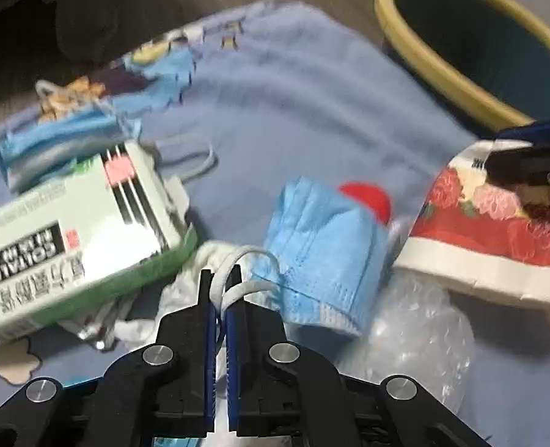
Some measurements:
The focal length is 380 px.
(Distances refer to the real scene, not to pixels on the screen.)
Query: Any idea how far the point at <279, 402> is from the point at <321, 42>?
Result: ~10.7 inches.
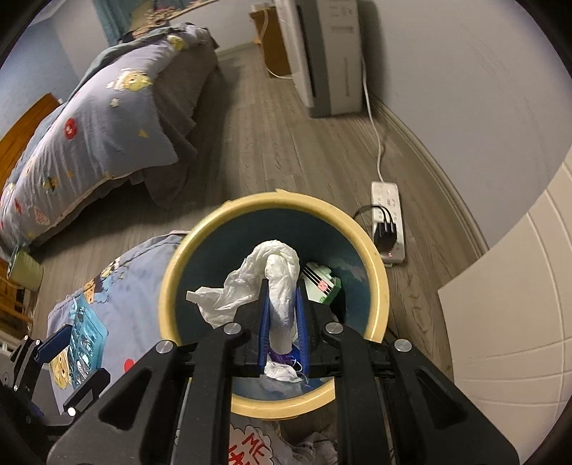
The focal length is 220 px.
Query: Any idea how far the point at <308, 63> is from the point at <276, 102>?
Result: ~14.4 inches.
